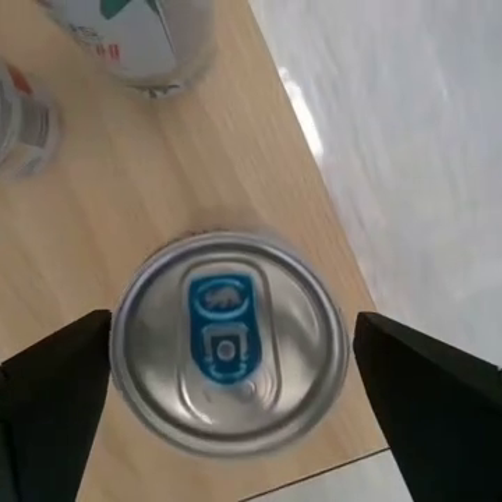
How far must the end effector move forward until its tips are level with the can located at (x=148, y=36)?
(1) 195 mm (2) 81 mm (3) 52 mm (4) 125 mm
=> 3
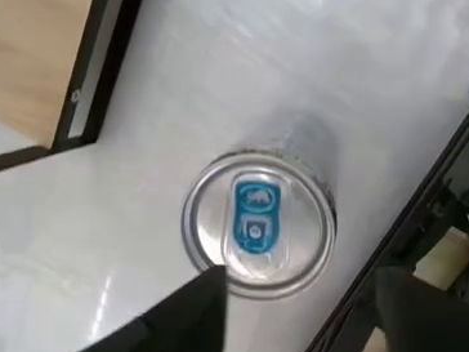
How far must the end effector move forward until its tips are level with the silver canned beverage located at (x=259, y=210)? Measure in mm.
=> 29 mm
